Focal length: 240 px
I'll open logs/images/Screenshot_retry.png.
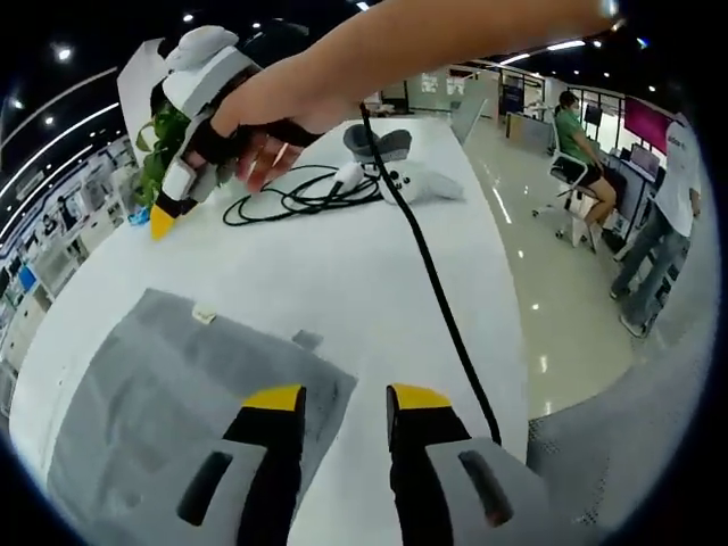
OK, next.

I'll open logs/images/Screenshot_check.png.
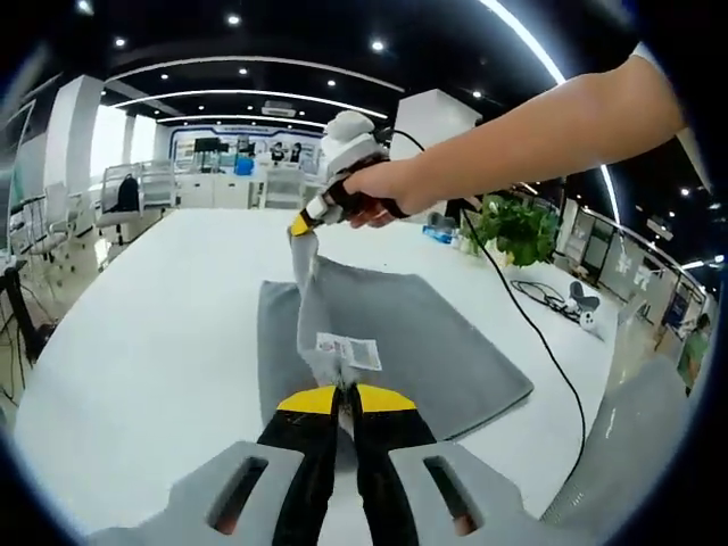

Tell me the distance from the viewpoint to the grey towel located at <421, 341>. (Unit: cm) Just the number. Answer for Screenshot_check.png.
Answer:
34.6
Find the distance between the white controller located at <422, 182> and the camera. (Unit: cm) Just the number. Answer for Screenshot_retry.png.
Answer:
33.6
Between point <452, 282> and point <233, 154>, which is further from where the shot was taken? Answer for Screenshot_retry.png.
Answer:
point <452, 282>
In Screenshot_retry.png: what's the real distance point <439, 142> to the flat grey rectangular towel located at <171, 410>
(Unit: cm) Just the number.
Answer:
89.6
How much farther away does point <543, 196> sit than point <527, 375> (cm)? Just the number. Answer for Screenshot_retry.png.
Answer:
190.3
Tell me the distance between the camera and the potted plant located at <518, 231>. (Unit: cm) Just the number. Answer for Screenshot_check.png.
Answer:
70.4
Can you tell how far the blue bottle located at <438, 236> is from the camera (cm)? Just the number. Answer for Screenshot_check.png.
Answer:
105.3
